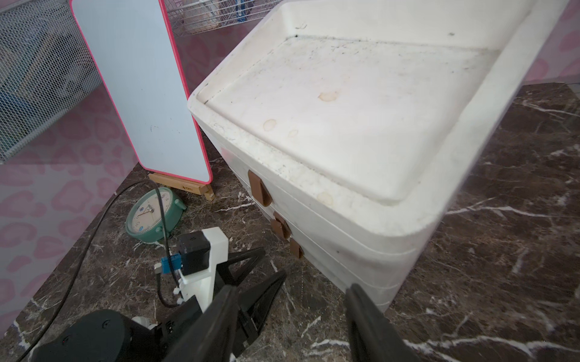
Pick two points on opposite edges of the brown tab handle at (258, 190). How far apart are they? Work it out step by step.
True span ≈ 3.7 cm
Endpoints: (248, 173), (267, 205)
Span in the image = √((267 - 248)² + (205 - 173)²) = 37 px
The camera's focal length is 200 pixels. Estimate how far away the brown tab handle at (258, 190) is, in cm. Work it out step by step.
Depth = focal length · true span / span in the image = 200 · 3.7 / 37 = 20.0 cm
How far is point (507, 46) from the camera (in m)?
0.117
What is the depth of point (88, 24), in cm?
40.1
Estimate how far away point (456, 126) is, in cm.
10.7
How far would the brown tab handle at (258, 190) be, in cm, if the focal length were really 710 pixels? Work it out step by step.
Depth = focal length · true span / span in the image = 710 · 3.7 / 37 = 71.0 cm
